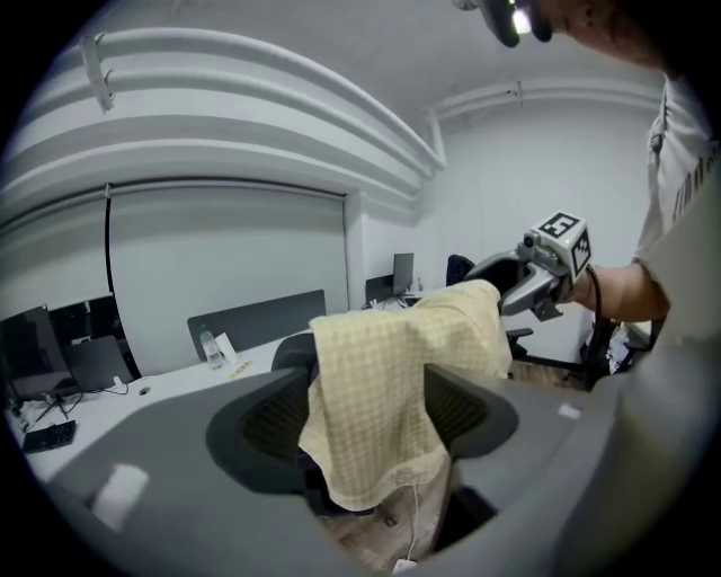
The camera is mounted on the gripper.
Now find how far pixel (341, 139) is from pixel (391, 179). In millimetres, please. Roughly is fine. Format: JSON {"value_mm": 698}
what is distance of pixel (341, 139) to the camera
In millimetres, please. Roughly is fine. Format: JSON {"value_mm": 1024}
For this image, determine the depth of pixel (484, 200). In millimetres, please. Roughly is fine. Format: JSON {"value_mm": 1465}
How far does the camera sit from pixel (254, 259) in millimetres? Roughly is fine. Format: JSON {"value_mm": 1007}
